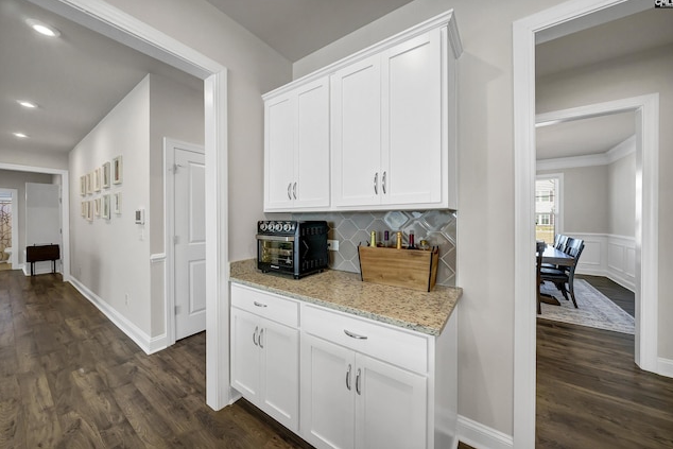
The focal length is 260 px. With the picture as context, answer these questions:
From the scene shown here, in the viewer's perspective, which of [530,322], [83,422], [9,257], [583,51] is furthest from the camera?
[9,257]

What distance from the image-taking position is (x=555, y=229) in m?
6.31

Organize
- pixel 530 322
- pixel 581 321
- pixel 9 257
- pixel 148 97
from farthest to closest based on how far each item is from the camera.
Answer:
pixel 9 257
pixel 581 321
pixel 148 97
pixel 530 322

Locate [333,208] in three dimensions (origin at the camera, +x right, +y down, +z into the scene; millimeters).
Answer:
(-18, -107, 1715)

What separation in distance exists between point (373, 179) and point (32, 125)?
18.3 feet

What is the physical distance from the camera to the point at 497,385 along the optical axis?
1.46 m

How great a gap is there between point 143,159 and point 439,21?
2897 mm

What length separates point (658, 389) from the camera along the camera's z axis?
1.99 metres

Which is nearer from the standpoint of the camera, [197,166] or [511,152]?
[511,152]

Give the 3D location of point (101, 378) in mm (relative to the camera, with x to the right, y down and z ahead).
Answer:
(-1983, 1297, 2161)

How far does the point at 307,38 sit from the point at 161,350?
325cm

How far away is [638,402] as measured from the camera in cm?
185

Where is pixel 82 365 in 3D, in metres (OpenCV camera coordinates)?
(-2.32, 1.29, 2.34)

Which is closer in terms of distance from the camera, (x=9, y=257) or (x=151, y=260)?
(x=151, y=260)

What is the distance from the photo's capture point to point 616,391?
197 cm

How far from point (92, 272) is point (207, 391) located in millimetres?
3795

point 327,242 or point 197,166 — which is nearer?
point 327,242

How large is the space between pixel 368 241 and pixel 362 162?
59cm

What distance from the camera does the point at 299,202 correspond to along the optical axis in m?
1.87

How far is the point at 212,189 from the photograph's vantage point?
179cm

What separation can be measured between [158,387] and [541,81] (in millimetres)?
4430

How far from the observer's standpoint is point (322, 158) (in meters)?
1.75

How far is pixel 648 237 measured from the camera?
219cm
